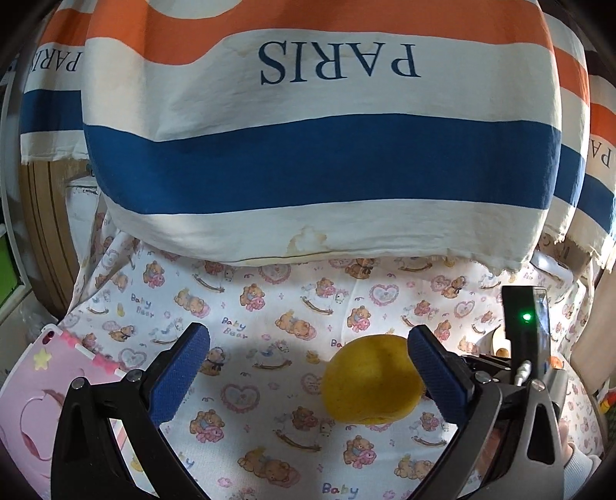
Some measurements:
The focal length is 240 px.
the printed cloth at [270, 308] depth from viewpoint (centimeters): 28
pixel [363, 173] depth value (centimeters): 16
more distant of pixel [467, 340] / pixel [136, 297]: pixel [467, 340]
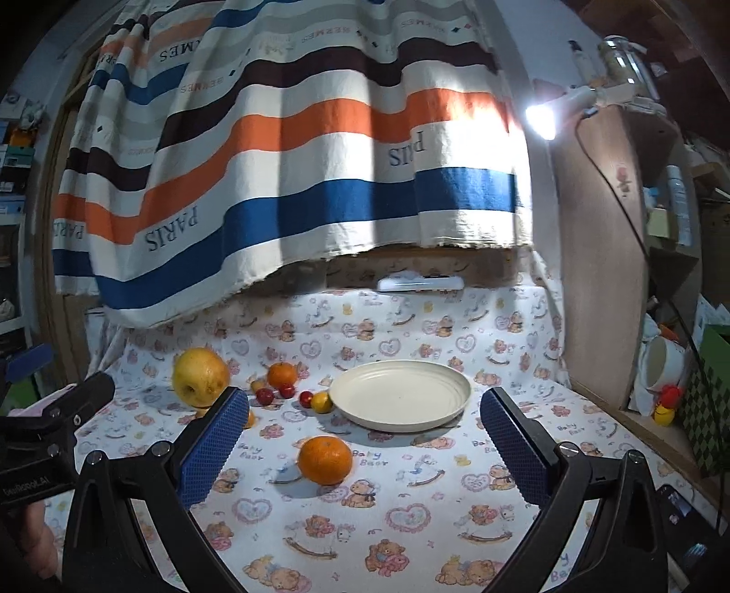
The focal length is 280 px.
the empty plate at [399, 402] depth from viewpoint (centimeters): 37
pixel [355, 418] depth value (centimeters): 30
more distant of pixel [547, 160] / pixel [180, 414]: pixel [547, 160]
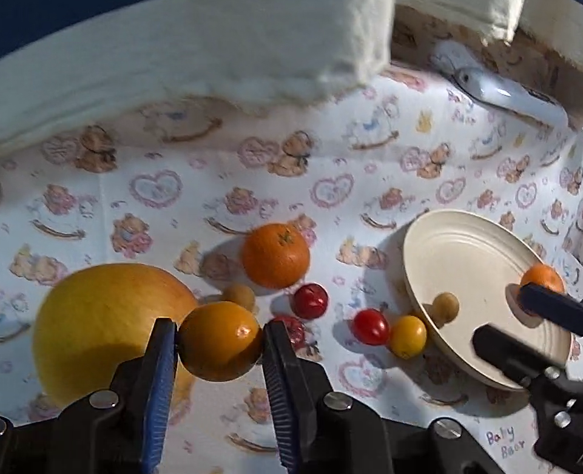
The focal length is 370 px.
the big yellow grapefruit at [102, 323] depth from viewpoint (centimeters): 14
pixel [186, 221] depth value (centimeters): 27
more distant of pixel [182, 111] / pixel [10, 45]: pixel [182, 111]
